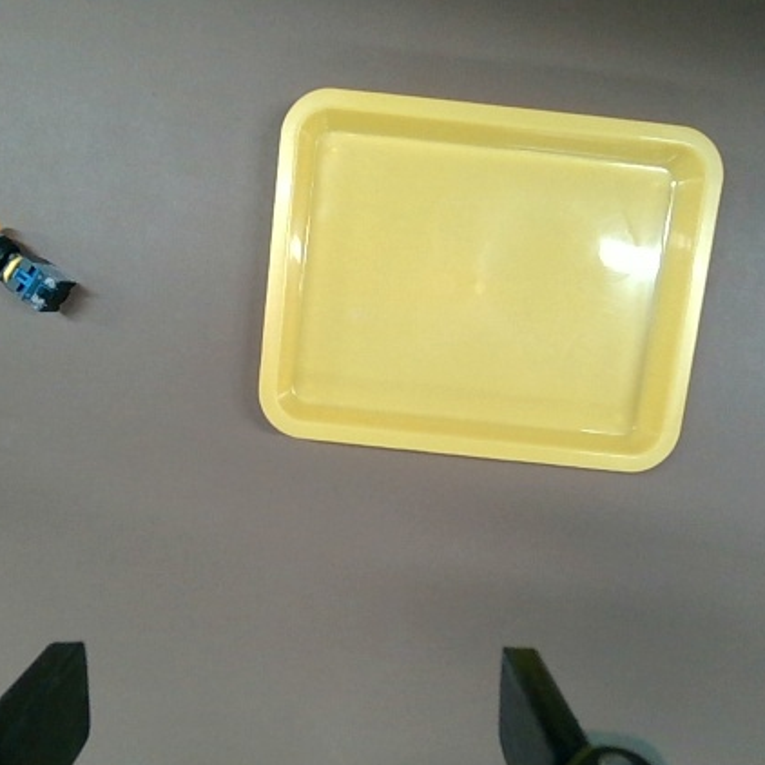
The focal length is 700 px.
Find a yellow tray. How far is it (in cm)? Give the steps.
Position in the image: (484, 290)
Edge pixels: (270, 258), (701, 303)
Size in the image = sqrt((701 - 270)^2 + (303 - 258)^2) = 433 px
True size: about 33.6 cm
Depth = focal length * true size / size in the image = 700 * 33.6 / 433 = 54.3 cm
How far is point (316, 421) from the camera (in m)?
0.558
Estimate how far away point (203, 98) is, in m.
0.546
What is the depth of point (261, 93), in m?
0.545
